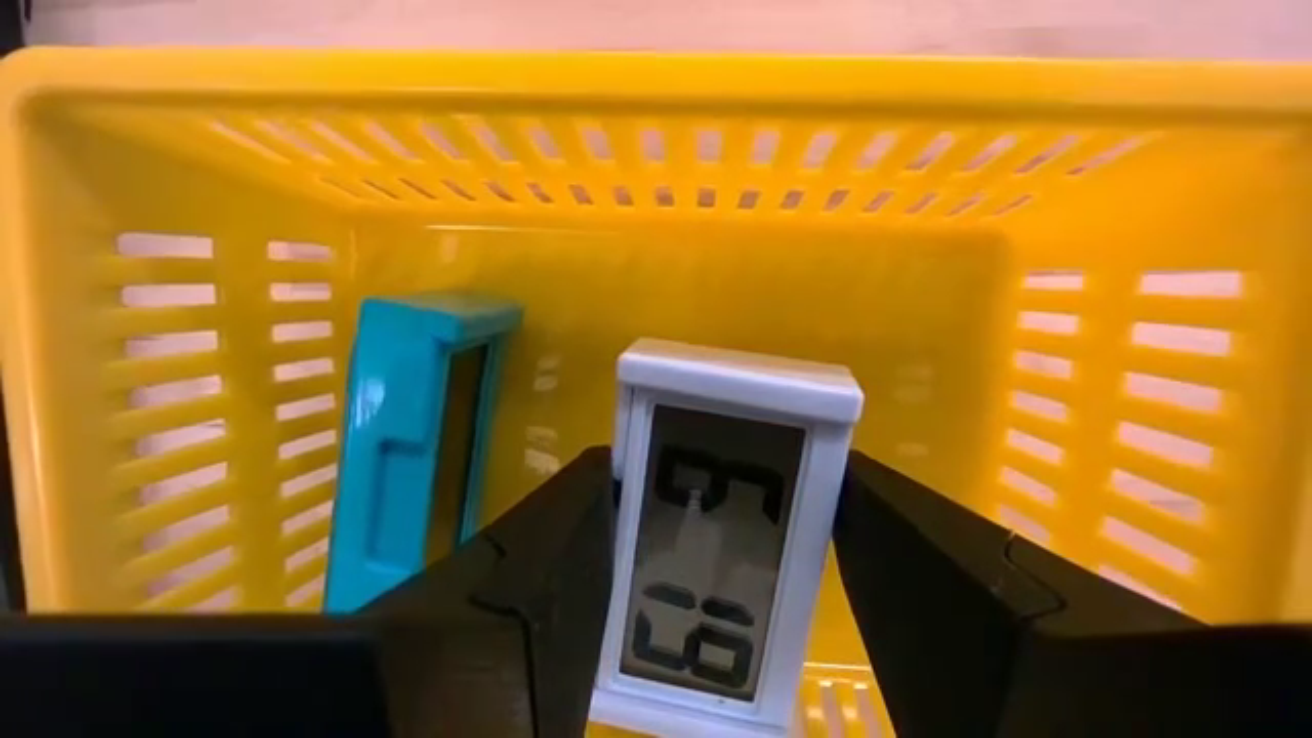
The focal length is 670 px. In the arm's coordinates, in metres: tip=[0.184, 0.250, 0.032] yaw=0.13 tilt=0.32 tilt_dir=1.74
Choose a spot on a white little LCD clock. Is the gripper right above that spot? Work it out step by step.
White little LCD clock: pixel (728, 540)
Where the gripper would land: (722, 490)
Gap right in the picture ≈ 0.000 m
Gap up in the picture ≈ -0.004 m
Picture right, in the arm's axes = (cos(yaw), sin(yaw)) = (cos(0.13), sin(0.13)) = (0.992, 0.130)
Picture up, in the arm's axes = (-sin(yaw), cos(yaw)) = (-0.130, 0.992)
Move = gap right × picture right + gap up × picture up = 0.000 × (0.992, 0.130) + (-0.004) × (-0.130, 0.992) = (0.001, -0.004) m
Goal = tip + move = (0.184, 0.250) + (0.001, -0.004) = (0.185, 0.246) m
Distance to move = √(0.001² + (-0.004)²) = 0.004 m
Lined up (within 0.02 m)? 0.004 < 0.02, so yes
